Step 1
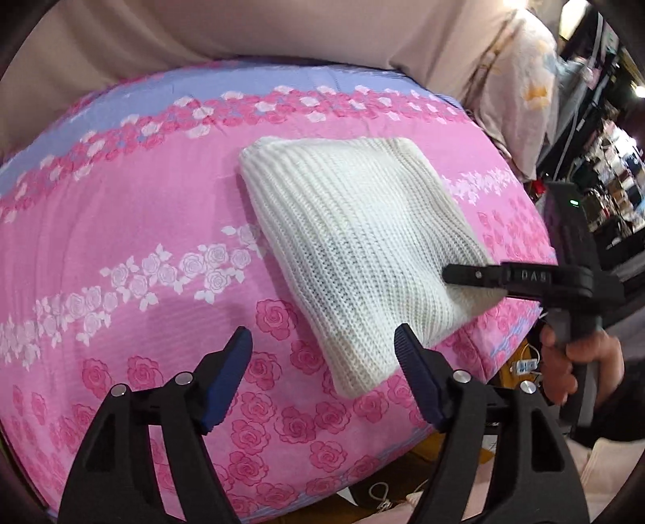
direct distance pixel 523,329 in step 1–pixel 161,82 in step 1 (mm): 813
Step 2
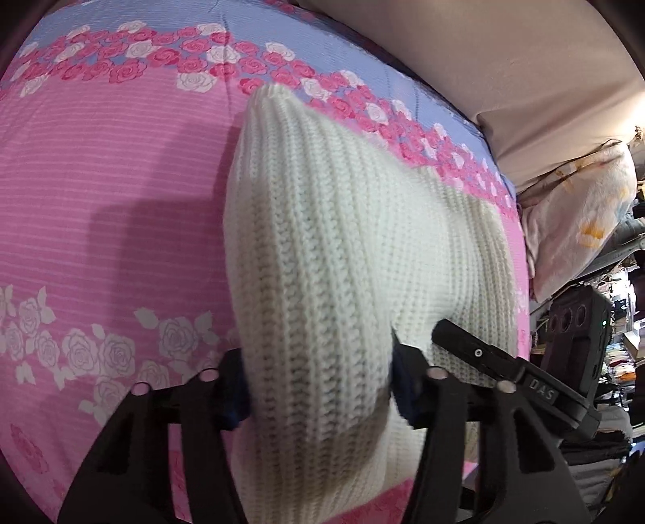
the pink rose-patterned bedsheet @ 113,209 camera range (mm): 103
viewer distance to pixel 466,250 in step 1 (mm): 213
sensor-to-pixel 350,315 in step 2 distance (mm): 84
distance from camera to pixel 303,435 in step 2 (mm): 73
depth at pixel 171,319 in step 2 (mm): 112
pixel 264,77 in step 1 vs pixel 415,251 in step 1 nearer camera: pixel 415,251 in step 1
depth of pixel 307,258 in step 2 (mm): 87
